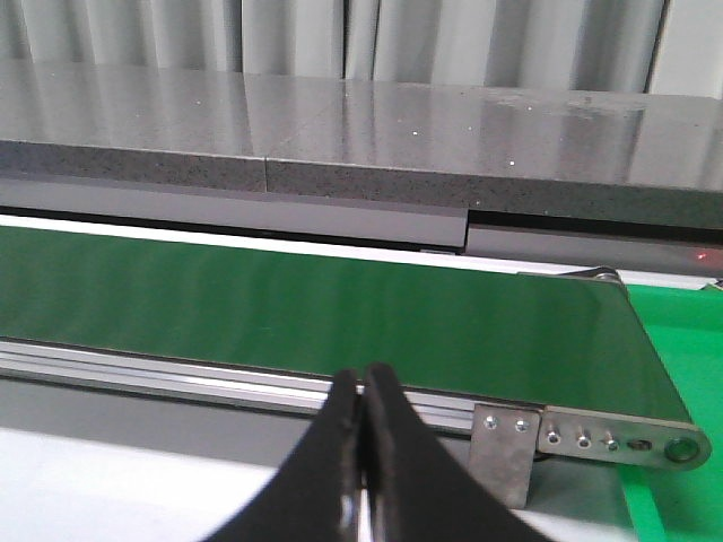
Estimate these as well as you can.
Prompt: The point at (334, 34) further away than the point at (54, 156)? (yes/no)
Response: yes

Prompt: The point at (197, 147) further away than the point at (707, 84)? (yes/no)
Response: no

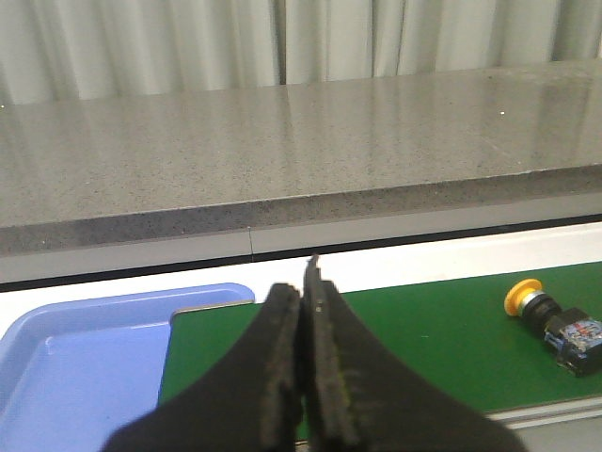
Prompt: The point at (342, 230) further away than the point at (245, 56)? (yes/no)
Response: no

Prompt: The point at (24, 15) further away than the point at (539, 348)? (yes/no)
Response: yes

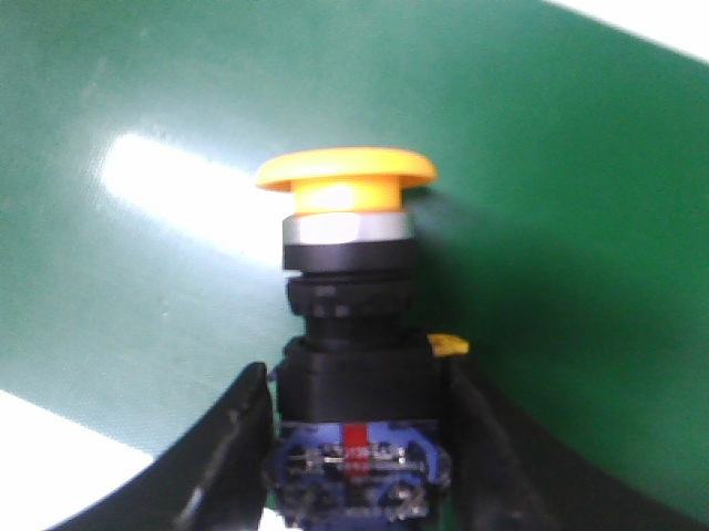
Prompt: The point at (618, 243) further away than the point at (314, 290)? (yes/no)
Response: yes

